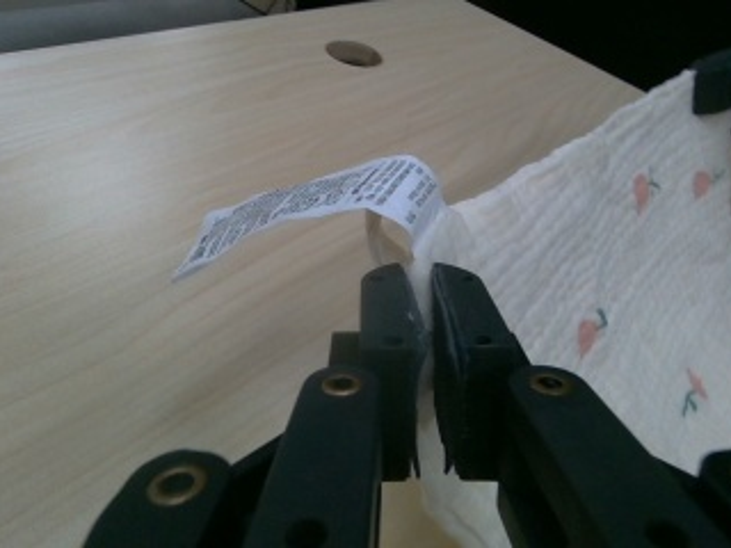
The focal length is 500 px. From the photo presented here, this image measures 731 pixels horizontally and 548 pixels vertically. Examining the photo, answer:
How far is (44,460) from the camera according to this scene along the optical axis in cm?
16.0

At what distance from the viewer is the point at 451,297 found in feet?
0.30

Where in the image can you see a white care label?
(309, 211)

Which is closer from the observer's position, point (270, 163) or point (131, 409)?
point (131, 409)

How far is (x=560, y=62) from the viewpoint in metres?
0.51

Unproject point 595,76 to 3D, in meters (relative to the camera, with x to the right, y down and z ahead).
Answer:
(0.234, -0.201, 0.500)

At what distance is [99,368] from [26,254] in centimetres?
6.9

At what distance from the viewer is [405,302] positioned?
9.2cm

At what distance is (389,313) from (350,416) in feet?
0.09

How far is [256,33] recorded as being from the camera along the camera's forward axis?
404 mm

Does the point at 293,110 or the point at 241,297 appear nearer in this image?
the point at 241,297

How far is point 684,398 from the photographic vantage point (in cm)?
22.3

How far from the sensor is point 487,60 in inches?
18.42

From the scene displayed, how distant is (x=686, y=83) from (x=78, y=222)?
11.96 inches

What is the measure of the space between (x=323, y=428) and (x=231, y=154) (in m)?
0.25

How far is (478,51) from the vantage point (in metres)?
0.48

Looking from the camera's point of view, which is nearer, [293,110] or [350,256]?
[350,256]

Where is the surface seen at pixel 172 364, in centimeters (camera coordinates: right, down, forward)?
(-7.4, 3.5, 19.1)
